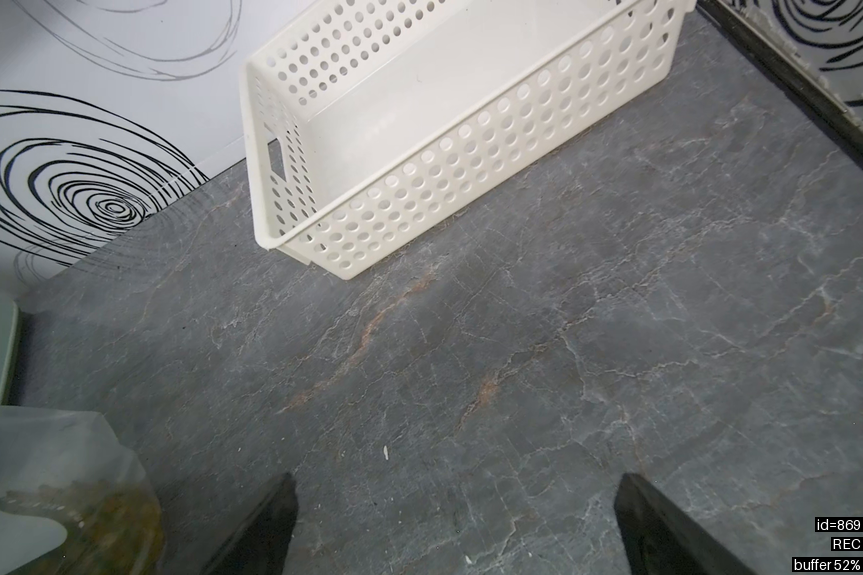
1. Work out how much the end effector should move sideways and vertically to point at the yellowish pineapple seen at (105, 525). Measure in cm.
26.2cm left and 16.3cm down.
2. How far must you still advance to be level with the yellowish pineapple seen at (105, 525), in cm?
About 8.7cm.
